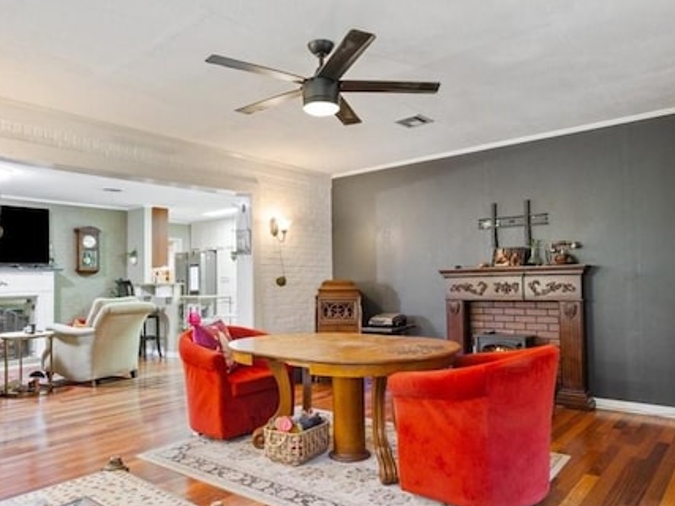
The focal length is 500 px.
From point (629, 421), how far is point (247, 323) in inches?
148

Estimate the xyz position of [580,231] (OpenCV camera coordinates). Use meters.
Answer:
(2.25, -0.19, 4.71)

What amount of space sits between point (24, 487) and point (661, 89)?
16.5 ft

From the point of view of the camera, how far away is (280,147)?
17.2ft

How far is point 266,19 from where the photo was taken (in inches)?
108

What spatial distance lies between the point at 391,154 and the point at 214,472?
3.81 meters

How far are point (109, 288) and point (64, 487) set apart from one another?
318 inches

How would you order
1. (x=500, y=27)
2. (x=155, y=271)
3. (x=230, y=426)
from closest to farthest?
(x=500, y=27) → (x=230, y=426) → (x=155, y=271)

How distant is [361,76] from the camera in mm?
3461

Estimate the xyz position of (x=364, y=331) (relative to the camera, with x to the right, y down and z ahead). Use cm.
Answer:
(31, 92, 580)

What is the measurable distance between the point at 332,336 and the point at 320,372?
1.12 meters

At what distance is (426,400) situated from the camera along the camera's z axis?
2.49m

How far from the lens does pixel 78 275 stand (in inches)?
346

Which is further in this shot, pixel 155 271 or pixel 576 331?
pixel 155 271

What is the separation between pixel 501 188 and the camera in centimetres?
519

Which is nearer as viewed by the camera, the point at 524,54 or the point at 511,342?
the point at 524,54

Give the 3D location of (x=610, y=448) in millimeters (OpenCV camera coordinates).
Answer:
(1863, 1336, 3373)

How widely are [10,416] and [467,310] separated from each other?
4473 millimetres

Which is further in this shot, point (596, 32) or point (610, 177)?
point (610, 177)

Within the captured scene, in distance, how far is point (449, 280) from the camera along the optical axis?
17.3 feet

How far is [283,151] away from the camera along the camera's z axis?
536 cm

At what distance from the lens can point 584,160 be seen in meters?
4.71

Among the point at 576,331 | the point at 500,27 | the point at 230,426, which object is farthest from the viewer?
the point at 576,331
